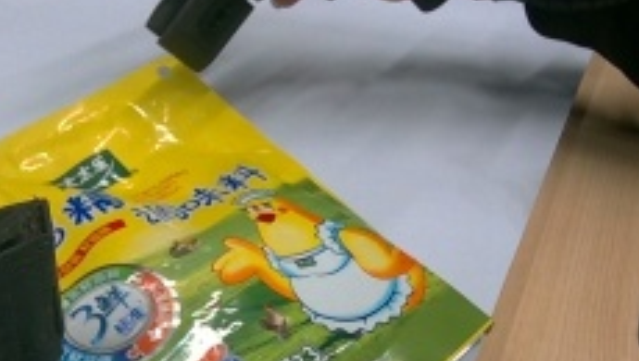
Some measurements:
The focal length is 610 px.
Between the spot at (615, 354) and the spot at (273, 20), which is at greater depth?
The spot at (273, 20)
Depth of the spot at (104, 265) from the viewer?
About 7.6 in
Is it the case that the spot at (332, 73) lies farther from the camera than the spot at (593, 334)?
Yep
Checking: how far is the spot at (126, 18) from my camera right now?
About 16.2 in
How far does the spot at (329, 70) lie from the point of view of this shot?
About 15.0 in
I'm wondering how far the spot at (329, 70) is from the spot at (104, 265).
About 8.9 in
